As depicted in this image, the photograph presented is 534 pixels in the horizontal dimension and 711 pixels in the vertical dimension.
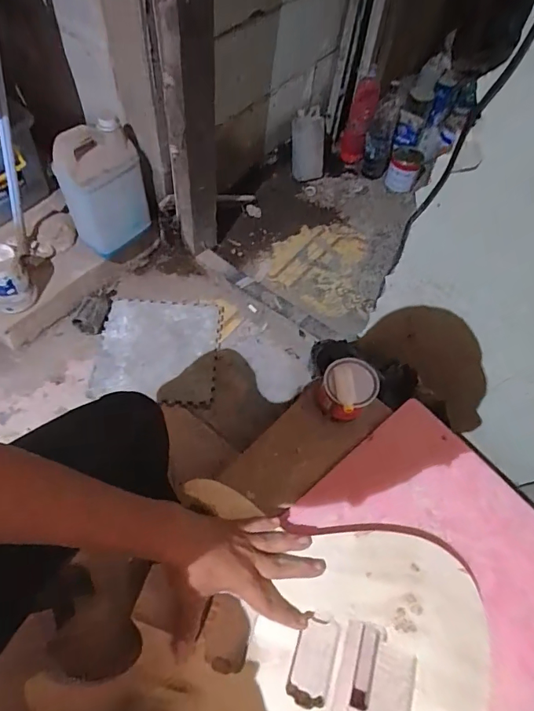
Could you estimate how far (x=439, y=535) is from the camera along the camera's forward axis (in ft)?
1.847

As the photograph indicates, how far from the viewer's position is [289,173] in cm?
147.5

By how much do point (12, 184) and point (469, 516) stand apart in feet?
3.899

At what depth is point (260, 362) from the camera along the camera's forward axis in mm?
1153

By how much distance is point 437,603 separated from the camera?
1.593 feet

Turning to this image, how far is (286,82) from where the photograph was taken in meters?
1.269

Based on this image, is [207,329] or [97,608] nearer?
[97,608]

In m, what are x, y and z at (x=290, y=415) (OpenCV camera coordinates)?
(0.035, 0.087, 0.639)

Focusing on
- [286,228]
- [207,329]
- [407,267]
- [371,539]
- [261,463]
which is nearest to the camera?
[371,539]

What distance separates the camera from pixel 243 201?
136.4cm

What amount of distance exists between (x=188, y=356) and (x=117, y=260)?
0.336m

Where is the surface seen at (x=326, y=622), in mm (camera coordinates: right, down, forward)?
(65, 293, 481)

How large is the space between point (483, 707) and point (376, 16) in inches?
61.82

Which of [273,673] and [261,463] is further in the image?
[261,463]

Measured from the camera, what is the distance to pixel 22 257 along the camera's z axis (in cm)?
107.8

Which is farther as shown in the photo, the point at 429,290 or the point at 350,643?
the point at 429,290

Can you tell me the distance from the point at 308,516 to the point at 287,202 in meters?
1.107

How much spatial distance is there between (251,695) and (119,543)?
0.211 meters

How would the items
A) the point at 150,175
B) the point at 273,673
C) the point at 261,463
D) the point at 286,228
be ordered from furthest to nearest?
the point at 286,228, the point at 150,175, the point at 261,463, the point at 273,673

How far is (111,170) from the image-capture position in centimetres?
96.9

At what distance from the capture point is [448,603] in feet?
1.602

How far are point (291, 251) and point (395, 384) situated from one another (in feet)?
2.252

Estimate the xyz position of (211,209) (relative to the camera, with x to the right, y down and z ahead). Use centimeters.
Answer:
(-14.5, -38.2, 115.3)
